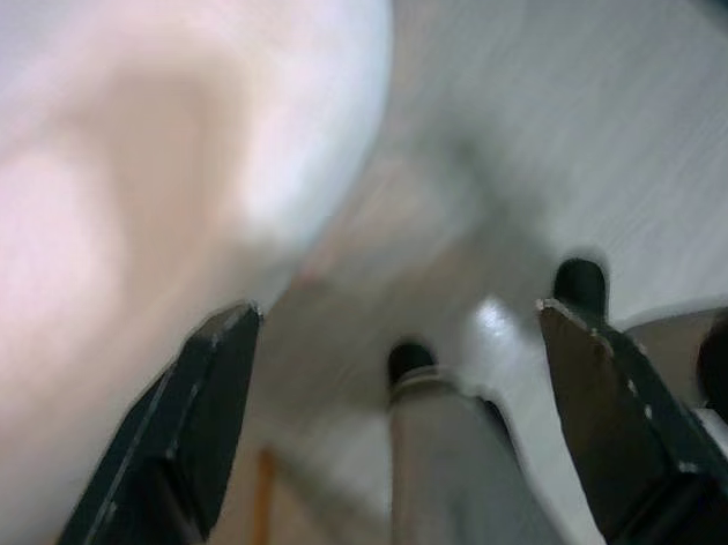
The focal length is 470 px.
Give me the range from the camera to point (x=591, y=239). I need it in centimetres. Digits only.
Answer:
62
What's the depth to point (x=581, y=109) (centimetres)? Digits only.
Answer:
61
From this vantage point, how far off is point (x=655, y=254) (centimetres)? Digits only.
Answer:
62
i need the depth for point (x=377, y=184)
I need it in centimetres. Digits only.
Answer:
62
